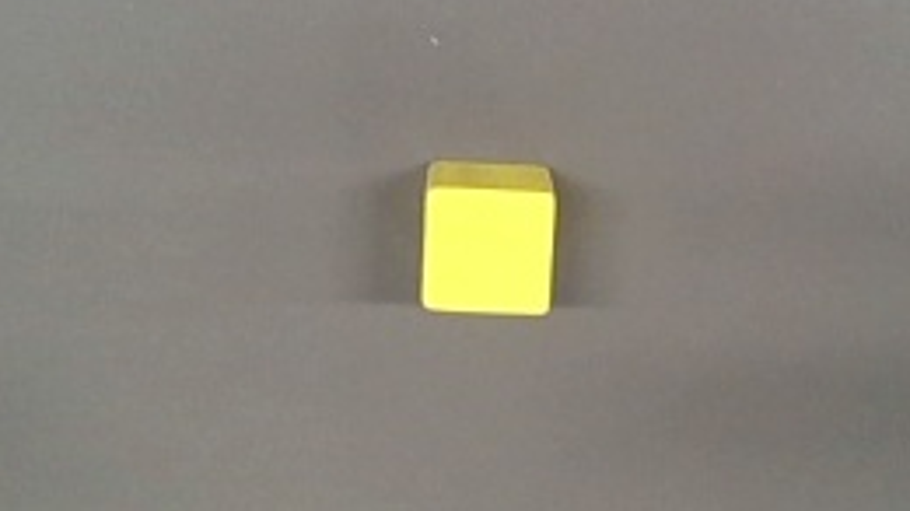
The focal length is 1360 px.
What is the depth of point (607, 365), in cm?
57.9
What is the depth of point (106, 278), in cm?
56.7
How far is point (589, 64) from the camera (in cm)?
54.9
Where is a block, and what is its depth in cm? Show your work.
Pixel: (491, 243)
Edge pixels: (485, 312), (492, 161)
Apparent size = sqrt((492 - 485)**2 + (312 - 161)**2) = 151 px
Real size ~ 6.0 cm
Depth = focal length * real size / apparent size = 1360 * 6.0 / 151 = 54.0 cm
